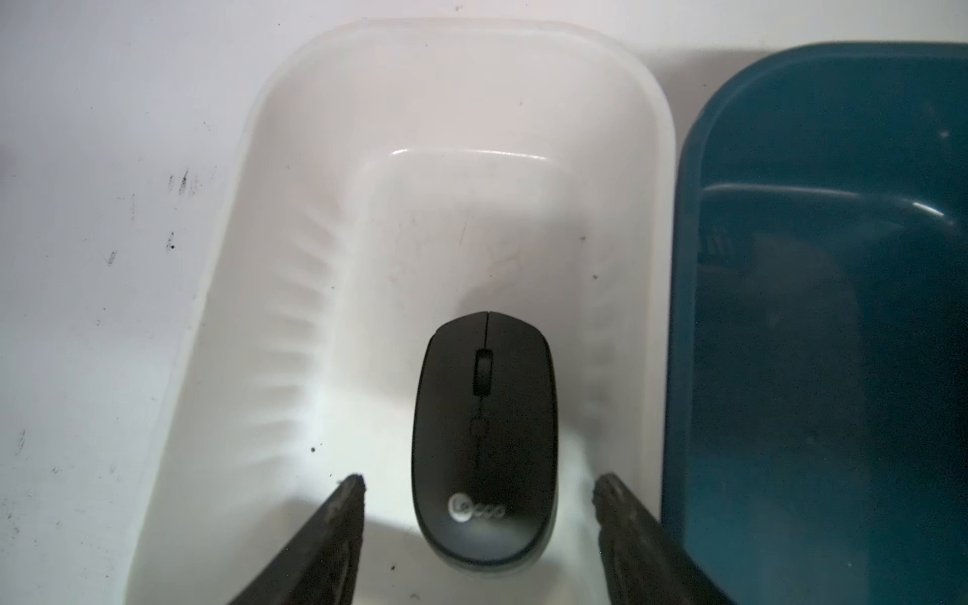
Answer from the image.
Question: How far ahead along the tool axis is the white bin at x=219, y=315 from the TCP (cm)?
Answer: Roughly 4.8 centimeters ahead of the tips.

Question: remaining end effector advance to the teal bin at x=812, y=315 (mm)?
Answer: Estimated 74 millimeters.

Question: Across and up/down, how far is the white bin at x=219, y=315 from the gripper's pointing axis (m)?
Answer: You'd move 0.099 meters left and 0.026 meters up.

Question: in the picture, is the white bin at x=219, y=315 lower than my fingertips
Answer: No.

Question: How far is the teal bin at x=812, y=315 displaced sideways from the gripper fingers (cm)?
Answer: About 15.0 centimeters right.

